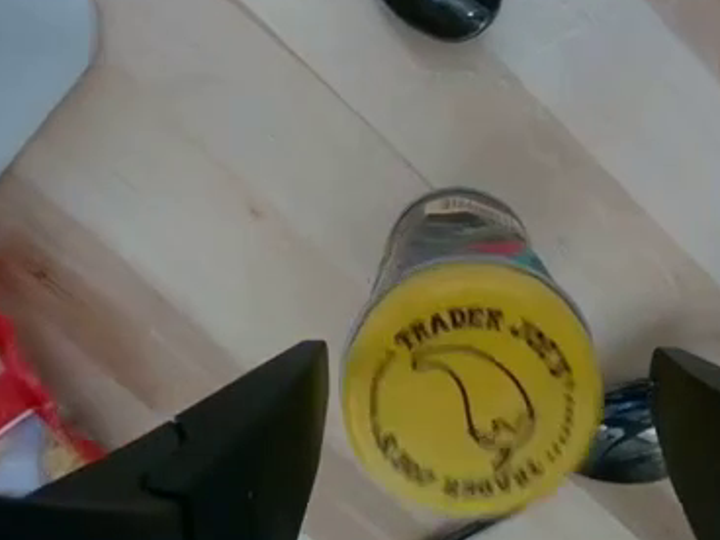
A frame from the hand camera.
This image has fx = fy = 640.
Which side of the yellow lid do I nudge, left or right, so it ends up farther from the middle of the image?
[1] right
[2] left
Answer:
2
Should a centred tool travel towards or away from the left side of the frame to grab the yellow lid?
[1] towards
[2] away from
Answer:
2
